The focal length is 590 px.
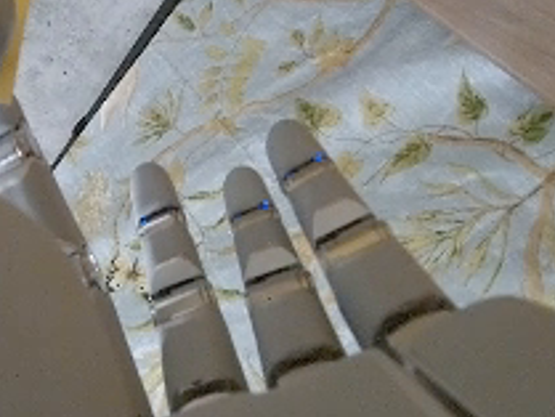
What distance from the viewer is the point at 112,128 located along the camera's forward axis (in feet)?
2.36

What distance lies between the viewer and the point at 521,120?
1.639 feet

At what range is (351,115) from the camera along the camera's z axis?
564 mm

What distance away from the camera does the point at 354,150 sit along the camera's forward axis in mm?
554

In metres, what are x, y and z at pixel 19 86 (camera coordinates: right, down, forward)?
(-0.366, -0.161, 0.790)

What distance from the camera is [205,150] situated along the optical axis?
2.085ft

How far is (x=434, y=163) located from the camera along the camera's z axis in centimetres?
51.6

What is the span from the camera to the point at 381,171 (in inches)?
21.08

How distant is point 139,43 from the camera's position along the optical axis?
2.415 ft

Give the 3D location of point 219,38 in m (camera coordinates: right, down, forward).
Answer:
(-0.071, -0.173, 0.676)

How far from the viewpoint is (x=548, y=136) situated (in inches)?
19.15

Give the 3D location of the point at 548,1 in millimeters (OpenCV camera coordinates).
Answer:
(137, -100, 370)
